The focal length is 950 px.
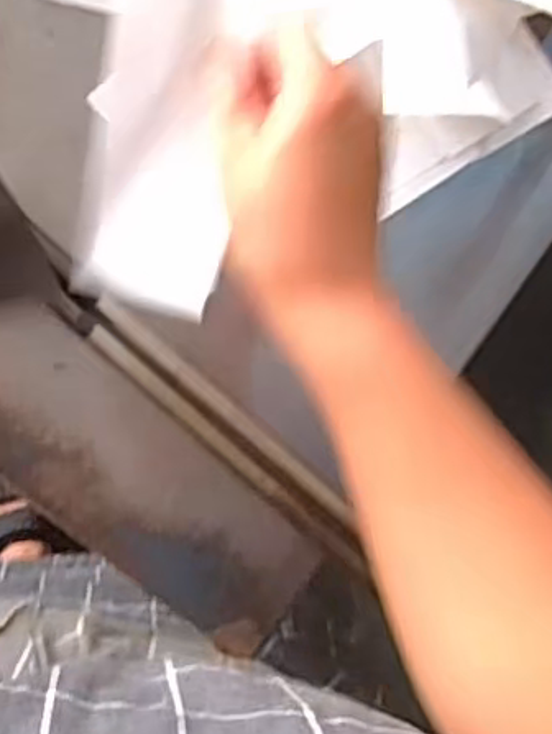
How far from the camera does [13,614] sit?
48.6 centimetres

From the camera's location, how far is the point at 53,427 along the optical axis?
49.3 centimetres

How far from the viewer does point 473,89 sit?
1.624 feet

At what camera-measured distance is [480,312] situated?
20.42 inches

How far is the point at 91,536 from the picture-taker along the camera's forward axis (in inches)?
19.58

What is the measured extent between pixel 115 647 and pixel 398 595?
0.476 ft

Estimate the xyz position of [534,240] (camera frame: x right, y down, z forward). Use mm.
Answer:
(133, -68, 522)

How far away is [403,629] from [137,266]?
18.8cm

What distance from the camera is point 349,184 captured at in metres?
0.36

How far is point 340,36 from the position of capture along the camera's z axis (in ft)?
1.59

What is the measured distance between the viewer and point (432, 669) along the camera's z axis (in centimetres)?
35.6

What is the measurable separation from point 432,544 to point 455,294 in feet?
0.65

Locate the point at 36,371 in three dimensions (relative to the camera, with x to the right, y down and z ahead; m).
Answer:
(-0.127, 0.002, 0.488)

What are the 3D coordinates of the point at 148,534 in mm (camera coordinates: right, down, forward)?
(-69, 88, 500)

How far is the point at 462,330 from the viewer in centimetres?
51.8
